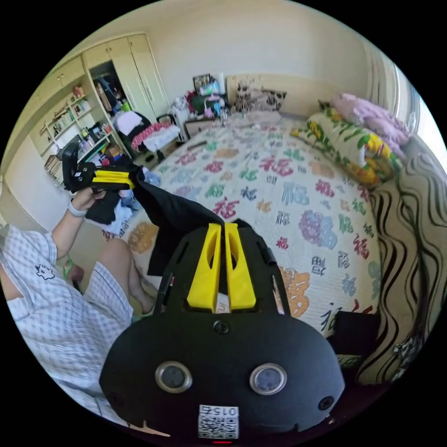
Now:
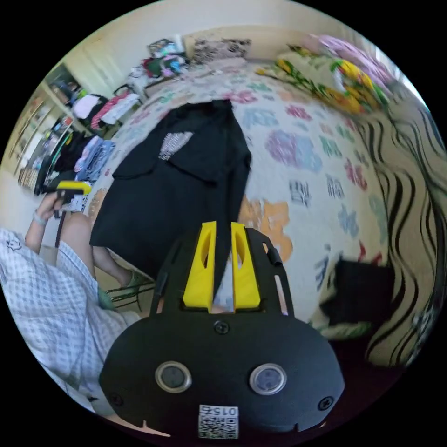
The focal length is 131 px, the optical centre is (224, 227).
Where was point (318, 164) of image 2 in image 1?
[334, 241]
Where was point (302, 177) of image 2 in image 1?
[321, 253]
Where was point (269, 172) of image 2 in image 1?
[300, 249]
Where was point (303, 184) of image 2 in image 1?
[322, 259]
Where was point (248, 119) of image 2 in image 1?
[287, 195]
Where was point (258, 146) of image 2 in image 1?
[293, 224]
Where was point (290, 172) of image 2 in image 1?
[314, 249]
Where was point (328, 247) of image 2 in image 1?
[332, 303]
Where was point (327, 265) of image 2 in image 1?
[330, 315]
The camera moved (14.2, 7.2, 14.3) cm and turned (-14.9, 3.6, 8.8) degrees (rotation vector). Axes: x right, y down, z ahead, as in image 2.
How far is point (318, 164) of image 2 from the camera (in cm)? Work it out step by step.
Match in image 1: (334, 241)
Lens distortion: too large to triangulate
Depth ≈ 32.6 cm
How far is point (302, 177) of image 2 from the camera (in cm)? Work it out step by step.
Match in image 1: (321, 253)
Lens distortion: too large to triangulate
Depth ≈ 32.2 cm
